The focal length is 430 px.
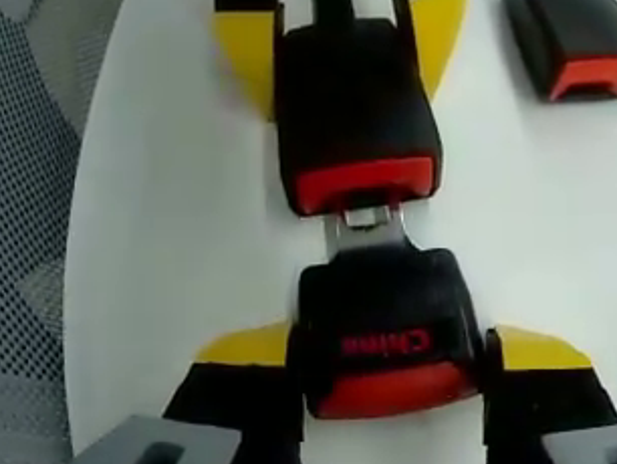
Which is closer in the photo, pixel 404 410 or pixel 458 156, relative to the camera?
pixel 404 410

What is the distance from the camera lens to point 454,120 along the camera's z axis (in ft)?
0.54

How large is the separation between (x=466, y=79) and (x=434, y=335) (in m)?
0.12

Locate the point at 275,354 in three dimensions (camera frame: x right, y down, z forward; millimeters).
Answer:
(-9, 29, 100)

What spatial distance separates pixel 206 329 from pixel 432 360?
0.08m

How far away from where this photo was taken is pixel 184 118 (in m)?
0.18

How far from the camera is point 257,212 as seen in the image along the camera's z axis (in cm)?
16.2

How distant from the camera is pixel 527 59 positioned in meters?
0.16

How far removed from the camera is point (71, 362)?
149mm

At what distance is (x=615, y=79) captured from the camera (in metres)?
0.14

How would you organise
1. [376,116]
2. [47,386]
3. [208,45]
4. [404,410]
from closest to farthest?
1. [404,410]
2. [376,116]
3. [47,386]
4. [208,45]

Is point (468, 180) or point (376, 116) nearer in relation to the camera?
point (376, 116)

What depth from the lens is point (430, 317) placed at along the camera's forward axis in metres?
0.11

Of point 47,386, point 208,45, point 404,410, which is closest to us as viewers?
point 404,410

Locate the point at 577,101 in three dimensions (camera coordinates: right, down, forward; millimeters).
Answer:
(122, -56, 160)

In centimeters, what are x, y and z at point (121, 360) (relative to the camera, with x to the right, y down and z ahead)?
(-7.1, 5.1, 14.8)

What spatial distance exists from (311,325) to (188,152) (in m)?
0.10

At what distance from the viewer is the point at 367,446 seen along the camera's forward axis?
0.423 feet

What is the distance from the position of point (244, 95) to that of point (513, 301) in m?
0.14

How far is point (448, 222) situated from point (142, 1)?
0.21 metres

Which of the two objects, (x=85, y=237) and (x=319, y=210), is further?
(x=85, y=237)

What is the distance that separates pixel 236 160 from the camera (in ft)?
0.56

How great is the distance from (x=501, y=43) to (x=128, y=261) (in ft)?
0.64
